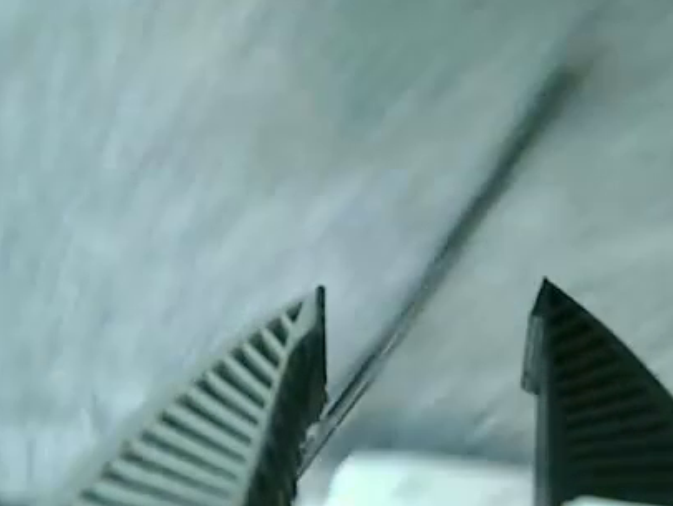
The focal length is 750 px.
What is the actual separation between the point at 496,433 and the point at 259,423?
9.9 centimetres

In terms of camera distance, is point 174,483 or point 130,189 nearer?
point 174,483

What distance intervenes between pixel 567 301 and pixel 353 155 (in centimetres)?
5.6

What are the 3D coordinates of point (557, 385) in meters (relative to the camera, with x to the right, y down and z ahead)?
(0.030, 0.018, 0.102)

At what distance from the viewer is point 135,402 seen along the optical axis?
18.4 centimetres

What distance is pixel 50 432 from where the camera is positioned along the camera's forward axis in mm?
189

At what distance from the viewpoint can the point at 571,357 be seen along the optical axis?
0.354 feet

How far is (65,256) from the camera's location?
0.552 feet

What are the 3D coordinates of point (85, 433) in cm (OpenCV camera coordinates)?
(-5.9, 4.3, 18.9)

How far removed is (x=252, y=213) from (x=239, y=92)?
0.086 ft

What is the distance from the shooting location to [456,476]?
0.18m

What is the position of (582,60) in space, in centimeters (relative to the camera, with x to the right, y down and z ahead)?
(4.8, -3.8, 14.1)

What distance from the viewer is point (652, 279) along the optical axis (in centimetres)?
16.0

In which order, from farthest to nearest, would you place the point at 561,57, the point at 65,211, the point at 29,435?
the point at 29,435, the point at 65,211, the point at 561,57

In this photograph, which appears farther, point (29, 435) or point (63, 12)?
point (29, 435)

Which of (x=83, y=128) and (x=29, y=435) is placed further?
(x=29, y=435)

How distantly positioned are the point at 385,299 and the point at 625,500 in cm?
9.0

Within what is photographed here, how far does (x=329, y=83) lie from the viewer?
14.7 cm

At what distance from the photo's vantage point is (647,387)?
0.321ft

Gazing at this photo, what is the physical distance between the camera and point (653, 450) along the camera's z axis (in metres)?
0.09

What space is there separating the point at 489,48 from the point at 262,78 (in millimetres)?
45

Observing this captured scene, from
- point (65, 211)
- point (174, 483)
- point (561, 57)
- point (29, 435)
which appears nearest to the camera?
point (174, 483)

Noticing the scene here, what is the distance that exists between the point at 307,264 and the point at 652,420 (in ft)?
0.29
